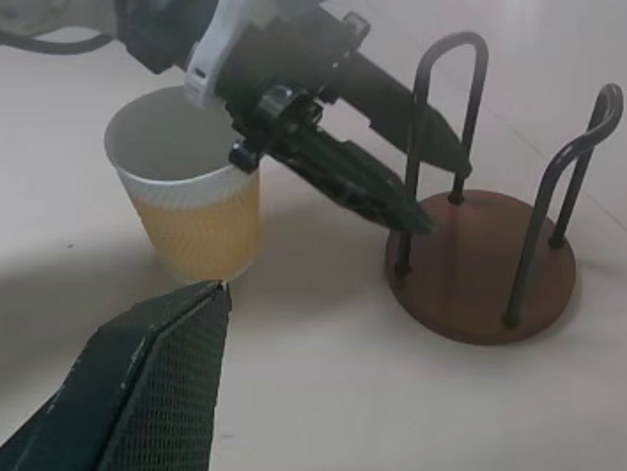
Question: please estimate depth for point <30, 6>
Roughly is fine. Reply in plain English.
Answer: Close to 12 in.

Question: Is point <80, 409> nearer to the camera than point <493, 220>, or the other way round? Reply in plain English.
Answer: Pretty sure it's point <80, 409>.

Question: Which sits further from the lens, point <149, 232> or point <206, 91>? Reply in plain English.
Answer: It would be point <149, 232>.

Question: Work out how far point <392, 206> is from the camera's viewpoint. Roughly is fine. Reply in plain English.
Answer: Depth: 13 in.

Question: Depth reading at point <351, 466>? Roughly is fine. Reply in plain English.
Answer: The depth is 12 in.

